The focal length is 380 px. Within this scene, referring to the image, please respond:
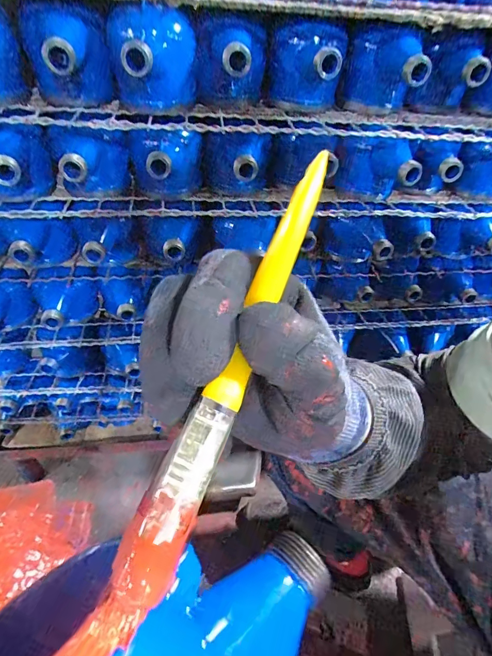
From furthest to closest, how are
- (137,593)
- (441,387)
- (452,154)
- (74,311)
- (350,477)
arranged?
(74,311)
(452,154)
(441,387)
(350,477)
(137,593)

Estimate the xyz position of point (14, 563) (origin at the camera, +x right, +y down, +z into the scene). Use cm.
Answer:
(-22.7, 23.1, 37.7)

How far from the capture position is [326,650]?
0.611m

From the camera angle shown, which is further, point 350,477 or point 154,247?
point 154,247

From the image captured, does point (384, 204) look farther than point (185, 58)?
Yes

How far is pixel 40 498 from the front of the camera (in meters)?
0.466

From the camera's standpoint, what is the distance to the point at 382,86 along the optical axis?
40.3 cm

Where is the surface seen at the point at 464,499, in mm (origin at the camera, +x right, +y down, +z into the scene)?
(222, 173, 389)

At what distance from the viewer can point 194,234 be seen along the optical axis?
49.0cm

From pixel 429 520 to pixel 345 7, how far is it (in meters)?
0.497

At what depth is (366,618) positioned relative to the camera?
0.634m

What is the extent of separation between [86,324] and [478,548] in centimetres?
54.2

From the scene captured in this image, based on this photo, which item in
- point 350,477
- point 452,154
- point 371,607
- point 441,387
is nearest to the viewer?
point 350,477

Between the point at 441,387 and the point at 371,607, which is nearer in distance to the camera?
the point at 441,387

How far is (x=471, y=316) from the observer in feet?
2.151

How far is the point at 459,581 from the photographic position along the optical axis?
372 mm

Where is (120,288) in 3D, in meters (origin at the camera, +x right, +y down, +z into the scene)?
(-0.172, -0.055, 0.522)

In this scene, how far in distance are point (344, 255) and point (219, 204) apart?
0.660 feet

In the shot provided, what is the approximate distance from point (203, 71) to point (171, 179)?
0.364 ft

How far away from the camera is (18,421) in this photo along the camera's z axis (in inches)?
25.13

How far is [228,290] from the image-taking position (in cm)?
13.1

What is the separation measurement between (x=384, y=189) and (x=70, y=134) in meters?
0.364

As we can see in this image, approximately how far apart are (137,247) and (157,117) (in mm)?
174
